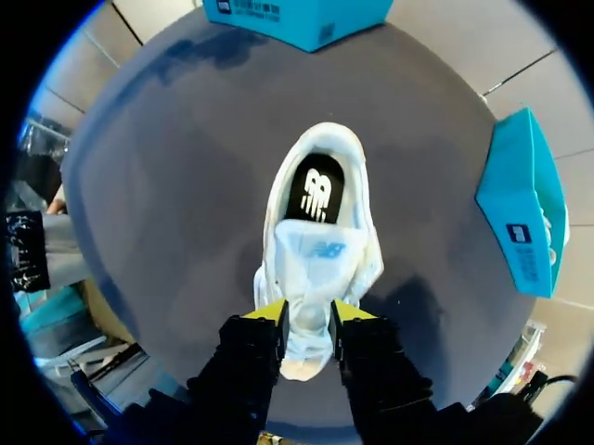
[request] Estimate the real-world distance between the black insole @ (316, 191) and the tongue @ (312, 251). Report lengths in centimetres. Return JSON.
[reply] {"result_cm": 9.4}
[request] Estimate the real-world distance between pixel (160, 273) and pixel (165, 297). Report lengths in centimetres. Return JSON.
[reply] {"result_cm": 3.8}
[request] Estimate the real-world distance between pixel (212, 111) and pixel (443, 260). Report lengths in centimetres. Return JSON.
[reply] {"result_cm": 44.0}
